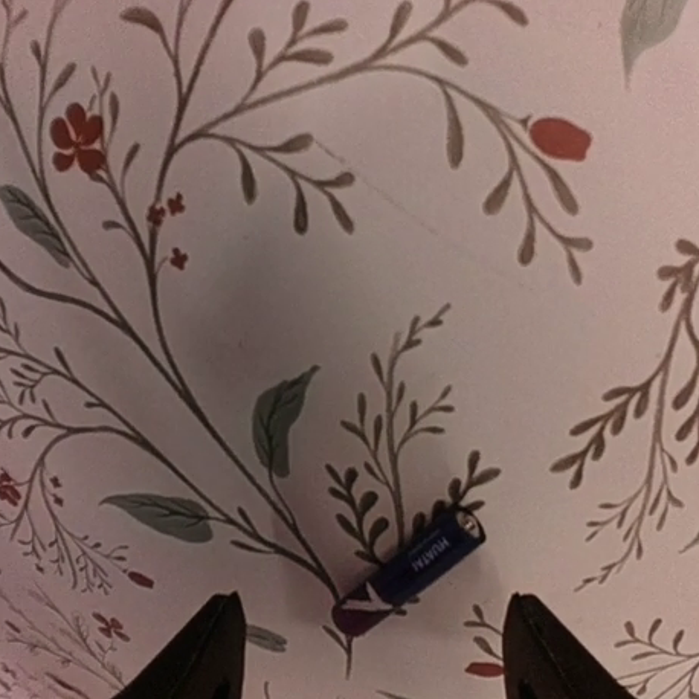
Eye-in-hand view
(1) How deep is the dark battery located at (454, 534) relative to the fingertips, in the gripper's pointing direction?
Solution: approximately 17mm
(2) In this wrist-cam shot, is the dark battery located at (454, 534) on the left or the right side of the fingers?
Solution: right
